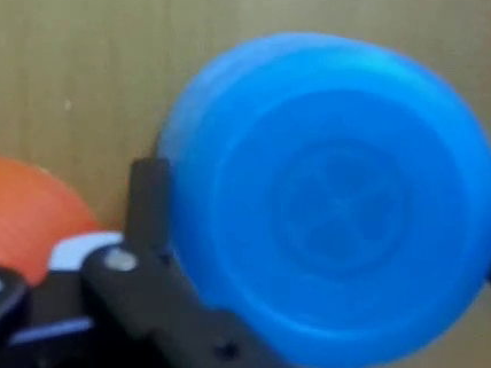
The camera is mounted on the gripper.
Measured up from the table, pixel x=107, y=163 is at 0 millimeters.
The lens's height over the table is 229 millimeters.
